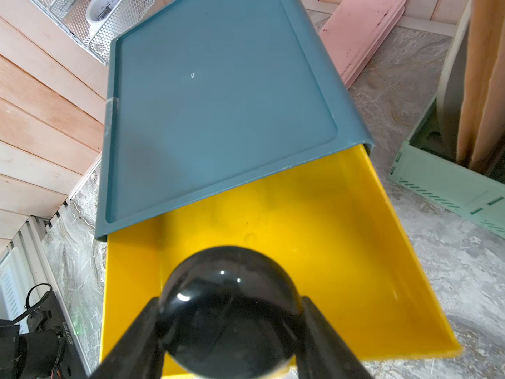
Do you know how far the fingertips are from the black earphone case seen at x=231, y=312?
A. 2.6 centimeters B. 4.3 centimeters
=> A
